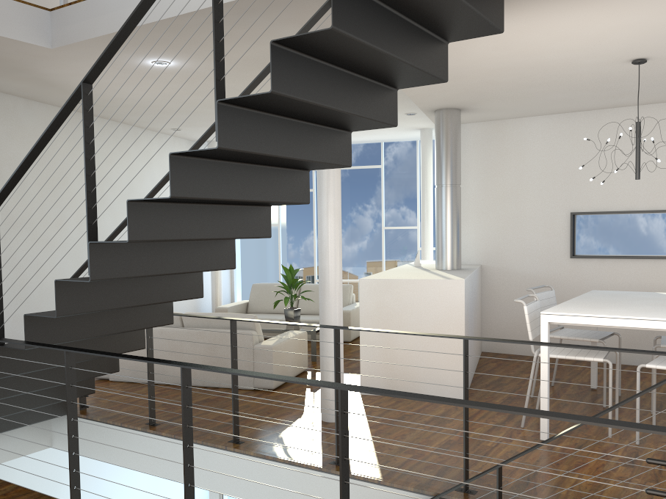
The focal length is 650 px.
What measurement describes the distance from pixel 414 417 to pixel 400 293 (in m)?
0.90

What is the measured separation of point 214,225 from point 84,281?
617mm

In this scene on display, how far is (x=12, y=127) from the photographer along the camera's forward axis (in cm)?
569

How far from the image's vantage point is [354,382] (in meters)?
5.07

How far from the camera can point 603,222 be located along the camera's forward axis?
5.72 m

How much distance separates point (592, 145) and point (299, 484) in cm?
398

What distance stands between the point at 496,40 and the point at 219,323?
285cm

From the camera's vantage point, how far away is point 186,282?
354cm

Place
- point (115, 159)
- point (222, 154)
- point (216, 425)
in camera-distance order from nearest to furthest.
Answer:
point (222, 154) → point (216, 425) → point (115, 159)

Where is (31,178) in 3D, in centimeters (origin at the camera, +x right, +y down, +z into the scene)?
(-271, -64, 590)

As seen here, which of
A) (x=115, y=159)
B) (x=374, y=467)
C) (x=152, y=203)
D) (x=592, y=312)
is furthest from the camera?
(x=115, y=159)

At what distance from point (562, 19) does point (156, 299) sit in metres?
2.45

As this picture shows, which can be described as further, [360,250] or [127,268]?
[360,250]

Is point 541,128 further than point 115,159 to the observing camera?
No

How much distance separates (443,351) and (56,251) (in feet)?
12.6

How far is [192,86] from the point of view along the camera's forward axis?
544 centimetres

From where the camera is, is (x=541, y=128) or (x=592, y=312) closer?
(x=592, y=312)

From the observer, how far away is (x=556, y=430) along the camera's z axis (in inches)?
149

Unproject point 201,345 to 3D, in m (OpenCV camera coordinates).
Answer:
(-1.01, 0.74, 4.99)

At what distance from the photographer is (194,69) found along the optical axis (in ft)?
16.0

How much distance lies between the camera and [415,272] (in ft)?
17.2

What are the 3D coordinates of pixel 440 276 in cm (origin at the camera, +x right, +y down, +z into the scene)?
(79, 20, 481)

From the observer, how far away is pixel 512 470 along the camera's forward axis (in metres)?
3.17
